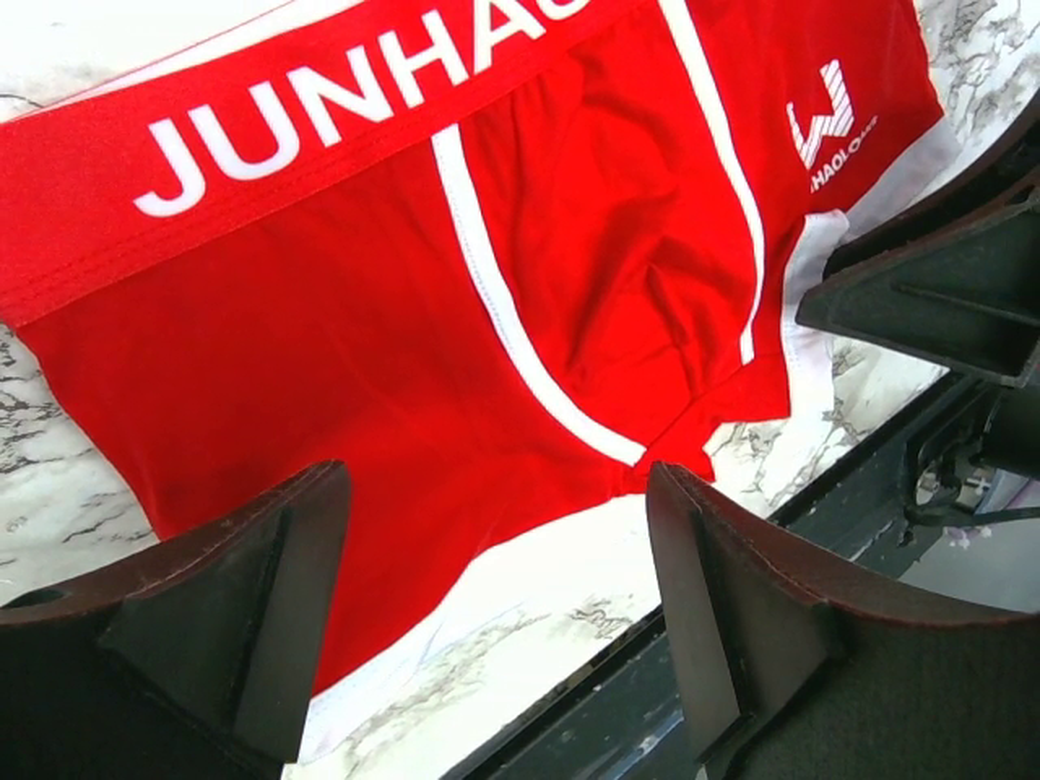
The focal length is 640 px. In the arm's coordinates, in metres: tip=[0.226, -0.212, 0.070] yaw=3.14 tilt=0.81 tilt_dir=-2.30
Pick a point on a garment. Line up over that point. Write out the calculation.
Garment: pixel (481, 252)
Spot straight below the gripper: (401, 417)
Offset right in the picture ~ 0.029 m
Offset up in the picture ~ 0.047 m
Picture right, in the arm's axes = (cos(yaw), sin(yaw)) = (cos(3.14), sin(3.14)) = (-1.000, 0.002)
Picture up, in the arm's axes = (-sin(yaw), cos(yaw)) = (-0.002, -1.000)
Move = offset right * picture right + offset up * picture up = 0.029 * (-1.000, 0.002) + 0.047 * (-0.002, -1.000) = (-0.029, -0.047) m
Goal = tip + move = (0.226, -0.212) + (-0.029, -0.047) = (0.197, -0.259) m
Length of the move = sqrt((-0.029)**2 + (-0.047)**2) = 0.055 m
Lined up to begin with (within 0.02 m)? 0.055 >= 0.02, so no
